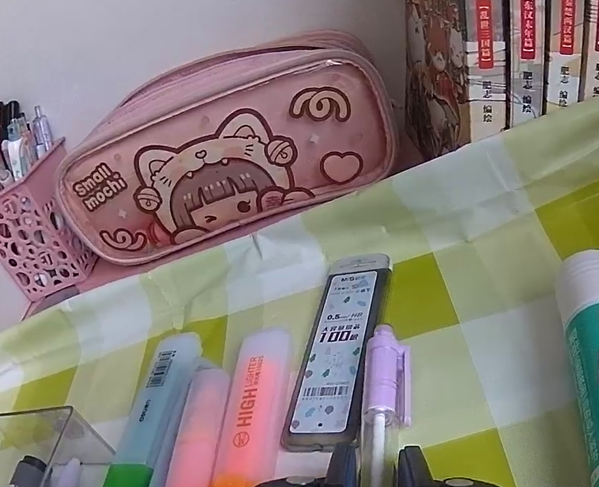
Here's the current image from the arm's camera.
camera to the lead refill case distance pls
Roughly is fine. Don't guess: give "none" if it isn't shown.

Approximately 205 millimetres

For this image, determine the depth of the surface at <318, 267>. Roughly is fine.

Approximately 272 millimetres

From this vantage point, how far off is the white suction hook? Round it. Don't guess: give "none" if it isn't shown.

none

